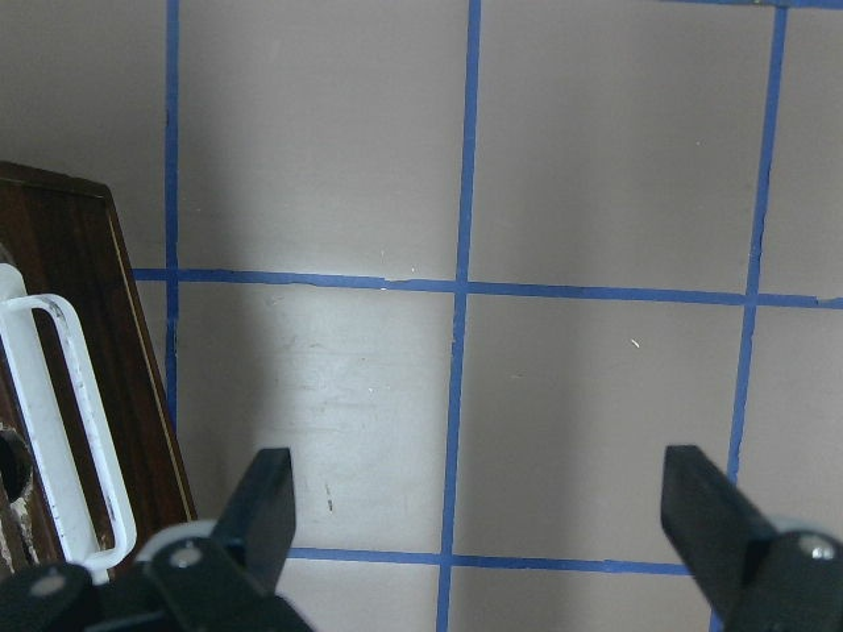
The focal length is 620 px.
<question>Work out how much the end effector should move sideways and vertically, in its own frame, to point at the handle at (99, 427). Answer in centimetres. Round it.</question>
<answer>20 cm left; 6 cm down</answer>
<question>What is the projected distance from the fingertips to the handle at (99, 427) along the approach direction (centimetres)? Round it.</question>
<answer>~18 cm</answer>
